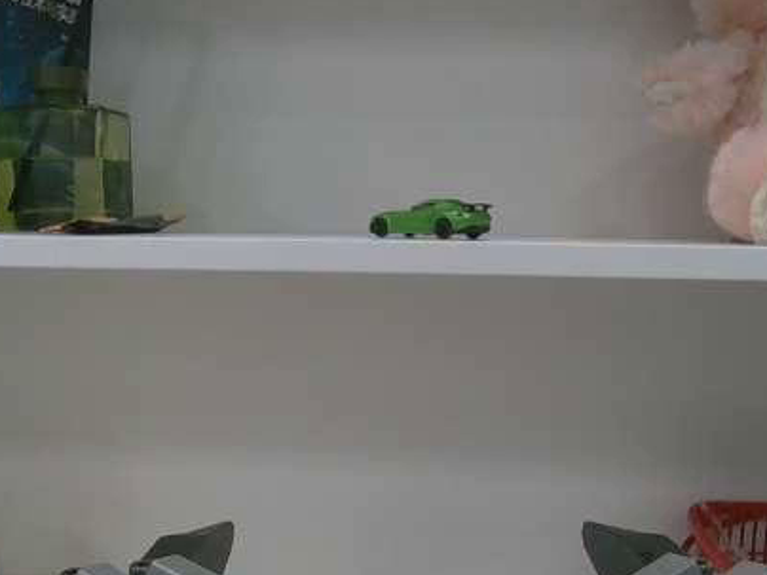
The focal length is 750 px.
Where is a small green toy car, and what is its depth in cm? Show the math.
Pixel: (430, 221)
Endpoints: (373, 218), (490, 220)
Apparent size = √((490 - 373)² + (220 - 218)²) = 117 px
Actual size ≈ 7.7 cm
Distance from the camera = focal length · actual size / apparent size = 750 · 7.7 / 117 = 49.4 cm
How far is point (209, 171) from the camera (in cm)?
65.1
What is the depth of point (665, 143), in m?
0.615
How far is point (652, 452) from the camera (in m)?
0.667
